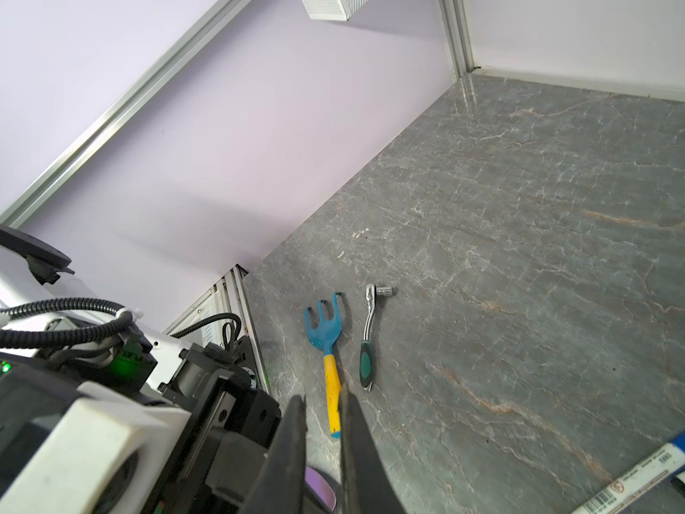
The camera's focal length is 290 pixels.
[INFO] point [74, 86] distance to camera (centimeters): 41.8
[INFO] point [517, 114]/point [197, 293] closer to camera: point [517, 114]
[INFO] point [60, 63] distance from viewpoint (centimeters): 39.9
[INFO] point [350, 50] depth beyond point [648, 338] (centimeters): 27.0
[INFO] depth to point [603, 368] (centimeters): 31.2
